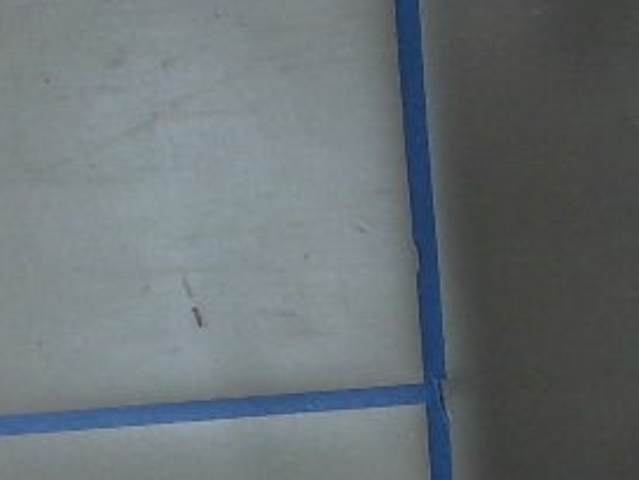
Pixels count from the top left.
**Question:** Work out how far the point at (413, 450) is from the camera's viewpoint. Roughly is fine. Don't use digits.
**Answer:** Fifty-one centimetres

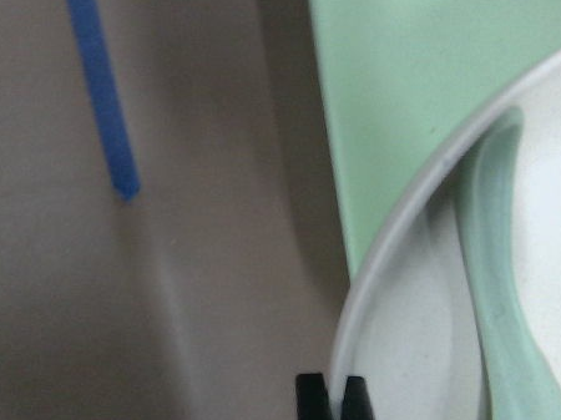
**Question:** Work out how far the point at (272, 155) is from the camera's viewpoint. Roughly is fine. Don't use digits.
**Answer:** Twenty-five centimetres

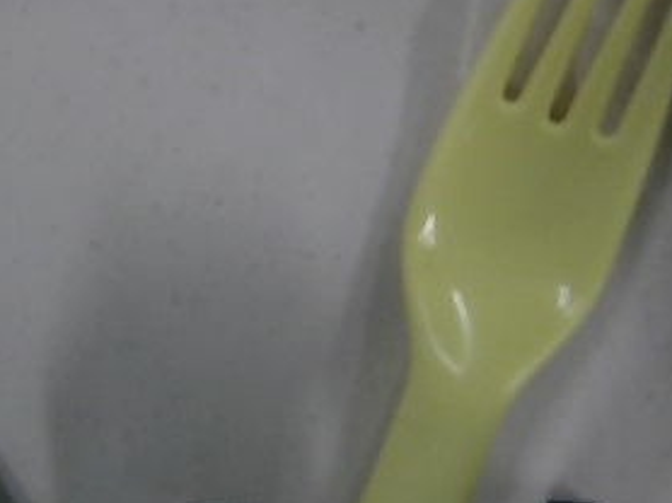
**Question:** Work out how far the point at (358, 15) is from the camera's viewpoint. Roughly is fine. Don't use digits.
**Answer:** Thirteen centimetres

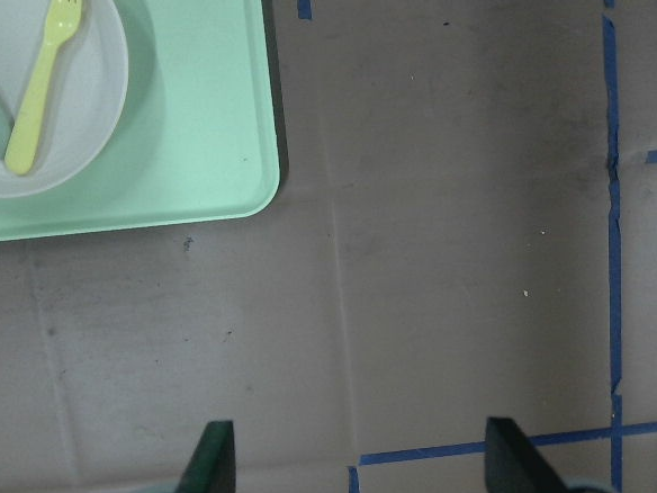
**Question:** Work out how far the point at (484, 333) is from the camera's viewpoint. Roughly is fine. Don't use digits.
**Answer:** Forty-five centimetres

